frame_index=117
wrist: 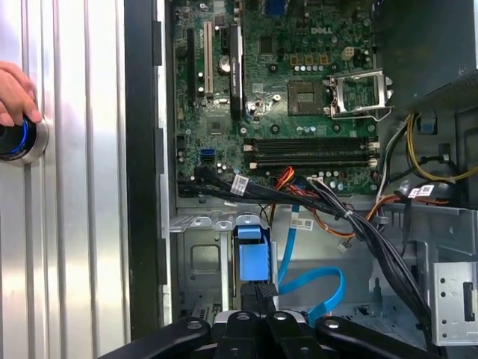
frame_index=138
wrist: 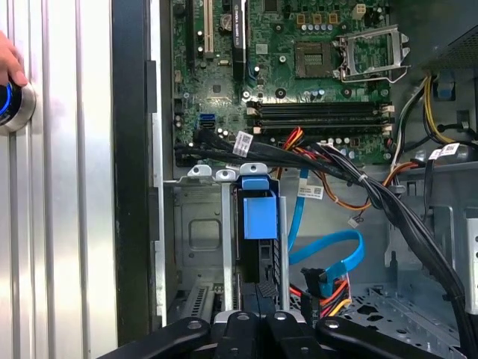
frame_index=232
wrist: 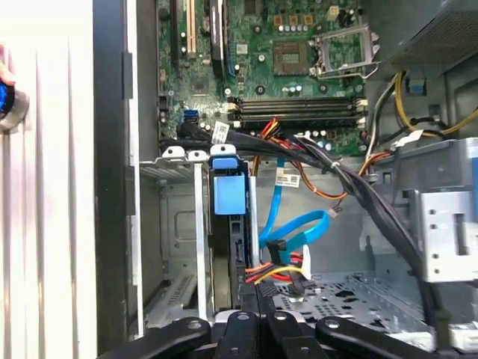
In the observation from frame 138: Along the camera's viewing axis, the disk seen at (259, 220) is 0.188 metres out.
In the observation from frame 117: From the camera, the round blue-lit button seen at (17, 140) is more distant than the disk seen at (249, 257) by 0.123 metres.
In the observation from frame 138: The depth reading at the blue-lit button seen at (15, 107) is 0.326 metres.
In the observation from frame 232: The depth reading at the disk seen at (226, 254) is 0.207 metres.
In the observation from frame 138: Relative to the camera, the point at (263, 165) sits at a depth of 0.188 metres.
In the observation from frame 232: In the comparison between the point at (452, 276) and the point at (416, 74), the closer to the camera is the point at (452, 276).
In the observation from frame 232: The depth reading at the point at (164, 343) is 0.094 metres.
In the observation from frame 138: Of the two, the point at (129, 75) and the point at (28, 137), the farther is the point at (28, 137).
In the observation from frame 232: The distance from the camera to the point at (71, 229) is 0.358 metres.
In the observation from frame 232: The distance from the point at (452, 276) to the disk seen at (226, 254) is 0.156 metres.
